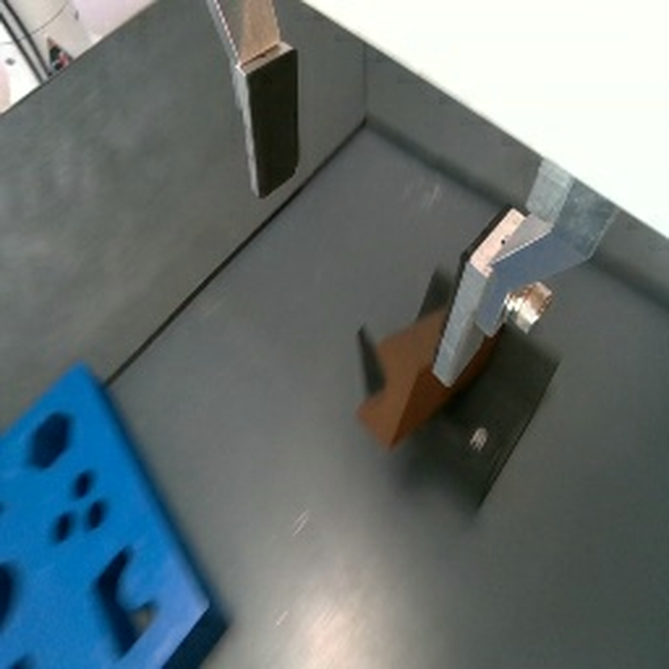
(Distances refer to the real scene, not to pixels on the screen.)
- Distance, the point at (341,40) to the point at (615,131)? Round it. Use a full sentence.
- Measured point to point, the point at (341,40) and the point at (615,131) are 21 inches apart.
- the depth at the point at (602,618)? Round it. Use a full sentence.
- The distance from the camera to the point at (602,618) is 11 inches.
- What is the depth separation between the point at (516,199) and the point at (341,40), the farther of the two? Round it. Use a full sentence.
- Seen from the camera, the point at (341,40) lies further off than the point at (516,199) by about 3 inches.
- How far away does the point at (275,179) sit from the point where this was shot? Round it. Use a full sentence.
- The distance between the lens and the point at (275,179) is 7 inches.
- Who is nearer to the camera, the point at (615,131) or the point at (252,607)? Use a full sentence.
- Comparing the point at (615,131) with the point at (252,607), the nearer to the camera is the point at (615,131).
